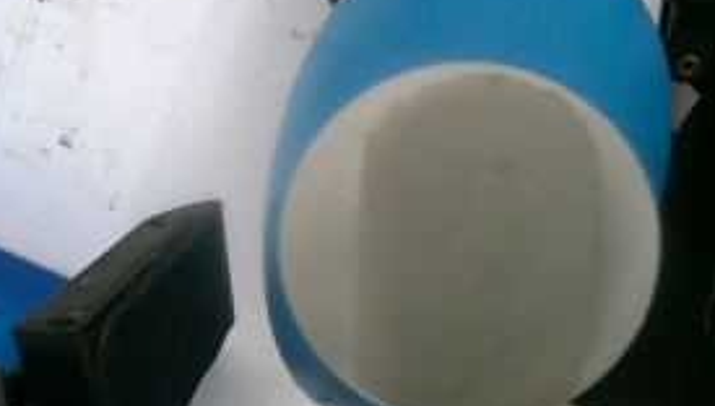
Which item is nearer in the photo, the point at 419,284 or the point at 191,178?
the point at 419,284

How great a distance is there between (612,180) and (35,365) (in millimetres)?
68

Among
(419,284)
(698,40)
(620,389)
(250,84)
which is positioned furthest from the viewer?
(620,389)

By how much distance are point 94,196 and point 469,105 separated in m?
0.312

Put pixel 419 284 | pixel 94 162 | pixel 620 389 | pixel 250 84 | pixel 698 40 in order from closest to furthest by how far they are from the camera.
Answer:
1. pixel 419 284
2. pixel 698 40
3. pixel 250 84
4. pixel 94 162
5. pixel 620 389

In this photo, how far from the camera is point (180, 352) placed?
8.5 centimetres

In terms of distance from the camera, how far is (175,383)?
0.085 m

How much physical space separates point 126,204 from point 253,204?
0.240 feet

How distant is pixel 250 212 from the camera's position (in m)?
0.319

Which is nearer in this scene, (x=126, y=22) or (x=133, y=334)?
(x=133, y=334)

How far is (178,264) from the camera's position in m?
0.083

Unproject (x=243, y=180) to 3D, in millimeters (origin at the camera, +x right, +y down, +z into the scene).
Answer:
(-62, -12, 315)

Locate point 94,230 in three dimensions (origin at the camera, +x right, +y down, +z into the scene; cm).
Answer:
(-14.9, 1.5, 33.5)

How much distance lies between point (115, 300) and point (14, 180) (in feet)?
1.021

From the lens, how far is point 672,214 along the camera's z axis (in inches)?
14.25

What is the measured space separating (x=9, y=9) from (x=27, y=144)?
0.237 feet

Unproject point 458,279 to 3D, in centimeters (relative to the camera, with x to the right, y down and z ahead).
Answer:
(1.2, 0.9, 6.5)

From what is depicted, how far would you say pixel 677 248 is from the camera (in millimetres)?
360

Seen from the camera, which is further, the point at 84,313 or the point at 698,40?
the point at 698,40

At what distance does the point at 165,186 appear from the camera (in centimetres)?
32.3

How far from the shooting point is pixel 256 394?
1.134ft

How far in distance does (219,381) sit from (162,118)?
15.8cm

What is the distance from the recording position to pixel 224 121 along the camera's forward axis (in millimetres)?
309
